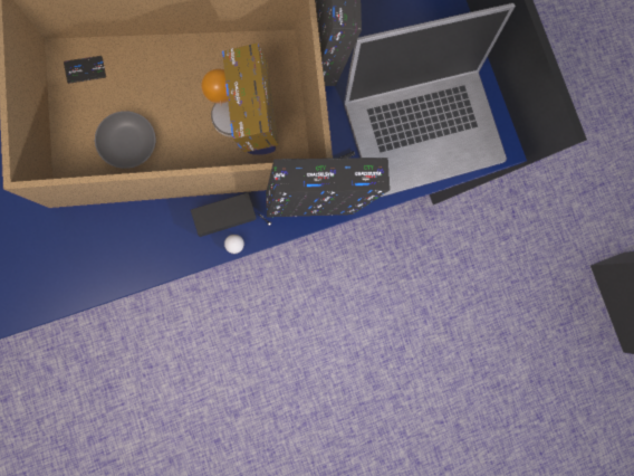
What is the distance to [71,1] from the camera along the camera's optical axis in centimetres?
102.9

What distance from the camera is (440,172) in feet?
4.124

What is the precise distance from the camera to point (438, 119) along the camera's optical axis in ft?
4.164

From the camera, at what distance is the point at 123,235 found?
1150mm

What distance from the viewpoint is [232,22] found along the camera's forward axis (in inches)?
46.55

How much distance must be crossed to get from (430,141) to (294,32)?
0.424m

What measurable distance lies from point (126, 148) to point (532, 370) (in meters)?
1.635

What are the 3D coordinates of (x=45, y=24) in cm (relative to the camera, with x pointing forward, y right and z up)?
(110.1, -58.6, 46.1)

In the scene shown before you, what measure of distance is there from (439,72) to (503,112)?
210 millimetres

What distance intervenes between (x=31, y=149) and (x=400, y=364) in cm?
138.2

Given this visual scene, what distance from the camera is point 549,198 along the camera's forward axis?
2.034m

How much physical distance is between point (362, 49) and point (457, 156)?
0.376 m

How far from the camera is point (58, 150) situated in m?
1.144

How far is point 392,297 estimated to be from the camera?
1907 millimetres

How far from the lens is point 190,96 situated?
1.196 metres

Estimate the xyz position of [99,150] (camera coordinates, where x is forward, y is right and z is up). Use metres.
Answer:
(1.136, -0.480, 0.194)

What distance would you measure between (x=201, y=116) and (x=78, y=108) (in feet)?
0.893

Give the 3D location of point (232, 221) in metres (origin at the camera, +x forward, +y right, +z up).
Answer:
(1.135, -0.186, 0.036)
